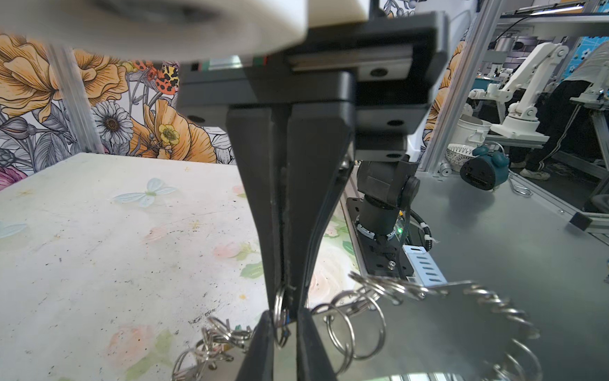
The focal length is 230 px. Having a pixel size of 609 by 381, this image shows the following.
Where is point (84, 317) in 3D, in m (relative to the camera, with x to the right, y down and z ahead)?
(-0.260, 0.140, 0.258)

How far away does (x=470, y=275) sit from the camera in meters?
0.394

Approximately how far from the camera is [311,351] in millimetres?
71

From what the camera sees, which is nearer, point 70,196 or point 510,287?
point 510,287

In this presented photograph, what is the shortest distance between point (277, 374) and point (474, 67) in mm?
773

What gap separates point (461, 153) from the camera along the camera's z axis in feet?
2.417

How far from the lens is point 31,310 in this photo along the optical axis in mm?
256

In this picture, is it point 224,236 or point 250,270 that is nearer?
point 250,270

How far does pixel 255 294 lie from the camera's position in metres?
0.313

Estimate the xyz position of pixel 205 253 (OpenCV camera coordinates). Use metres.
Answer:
(-0.159, 0.093, 0.363)

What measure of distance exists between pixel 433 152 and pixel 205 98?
0.732 m

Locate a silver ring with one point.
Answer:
(278, 314)

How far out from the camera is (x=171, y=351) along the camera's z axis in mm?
243

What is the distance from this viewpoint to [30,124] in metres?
0.512

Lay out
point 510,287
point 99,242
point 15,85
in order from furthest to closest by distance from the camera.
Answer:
point 15,85 > point 510,287 > point 99,242

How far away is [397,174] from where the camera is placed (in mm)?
354

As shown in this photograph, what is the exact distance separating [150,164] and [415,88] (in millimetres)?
666

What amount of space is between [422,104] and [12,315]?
44.8 cm
